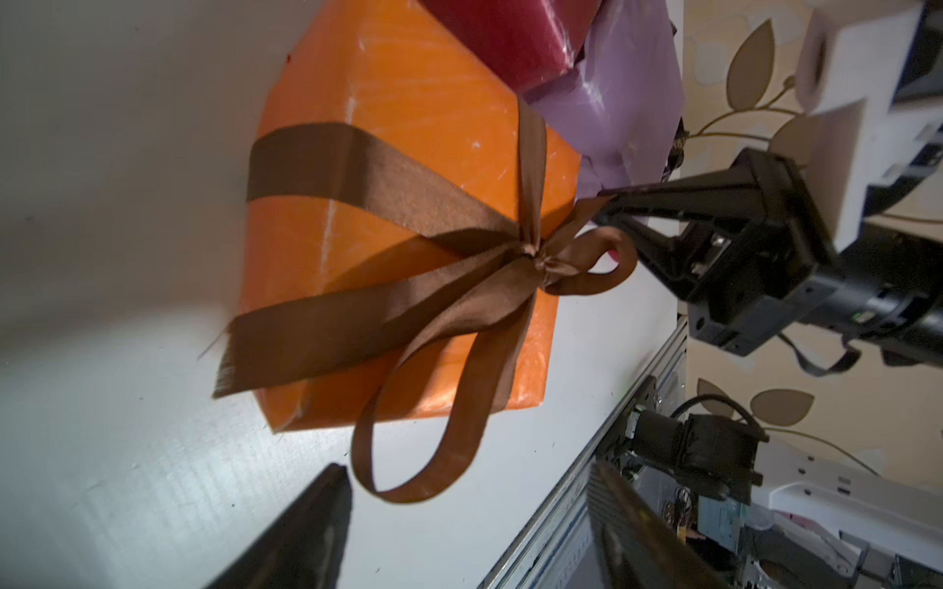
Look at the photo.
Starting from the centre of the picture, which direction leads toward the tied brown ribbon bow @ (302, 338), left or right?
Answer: left
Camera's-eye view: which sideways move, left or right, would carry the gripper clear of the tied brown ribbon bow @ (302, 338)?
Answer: right
